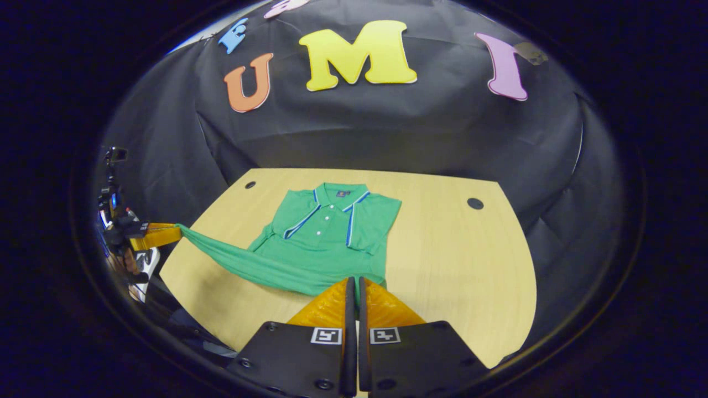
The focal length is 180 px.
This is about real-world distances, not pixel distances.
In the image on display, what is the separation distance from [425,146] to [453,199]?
0.213 m

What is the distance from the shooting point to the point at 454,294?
0.263m

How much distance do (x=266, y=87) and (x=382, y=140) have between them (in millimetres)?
510

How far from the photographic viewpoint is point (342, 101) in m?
0.476

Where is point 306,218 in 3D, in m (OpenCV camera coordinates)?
(-0.133, 0.047, 0.480)

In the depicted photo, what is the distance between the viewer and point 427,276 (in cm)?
31.0

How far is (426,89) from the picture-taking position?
0.378 meters

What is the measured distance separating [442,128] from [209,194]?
3.713 feet

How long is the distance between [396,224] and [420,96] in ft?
1.386

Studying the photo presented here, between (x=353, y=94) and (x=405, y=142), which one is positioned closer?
(x=353, y=94)

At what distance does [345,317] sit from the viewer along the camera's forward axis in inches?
3.19

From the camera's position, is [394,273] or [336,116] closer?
[394,273]

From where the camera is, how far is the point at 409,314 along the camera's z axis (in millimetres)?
81

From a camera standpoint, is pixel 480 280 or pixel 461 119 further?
pixel 461 119

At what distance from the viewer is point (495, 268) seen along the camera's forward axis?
0.279 metres

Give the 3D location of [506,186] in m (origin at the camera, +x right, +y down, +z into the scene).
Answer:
(0.599, -0.080, 0.506)

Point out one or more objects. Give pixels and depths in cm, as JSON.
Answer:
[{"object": "shirt", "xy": [326, 226], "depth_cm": 45.3}]

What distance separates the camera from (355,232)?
1.388ft
